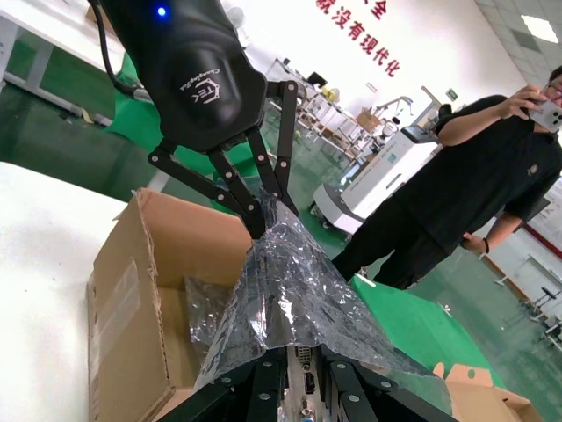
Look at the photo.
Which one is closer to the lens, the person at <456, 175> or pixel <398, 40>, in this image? person at <456, 175>
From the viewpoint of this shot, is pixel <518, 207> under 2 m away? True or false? true
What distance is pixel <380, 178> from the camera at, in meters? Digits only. 3.002
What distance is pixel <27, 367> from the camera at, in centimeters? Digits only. 34.0
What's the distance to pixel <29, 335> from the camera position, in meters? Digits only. 0.363
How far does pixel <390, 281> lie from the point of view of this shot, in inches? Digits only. 68.4
